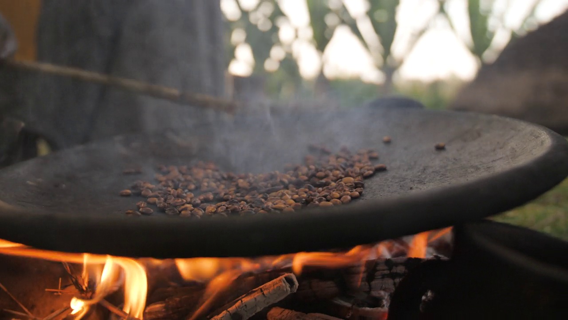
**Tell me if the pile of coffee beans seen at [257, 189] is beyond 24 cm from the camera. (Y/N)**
Y

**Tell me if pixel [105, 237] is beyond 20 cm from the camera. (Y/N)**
Y

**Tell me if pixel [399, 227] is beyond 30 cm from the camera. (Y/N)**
Y

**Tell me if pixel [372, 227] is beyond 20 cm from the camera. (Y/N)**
Y

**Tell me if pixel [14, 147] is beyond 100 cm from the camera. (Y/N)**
N

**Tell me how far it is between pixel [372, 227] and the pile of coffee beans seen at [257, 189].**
Approx. 6.9 in

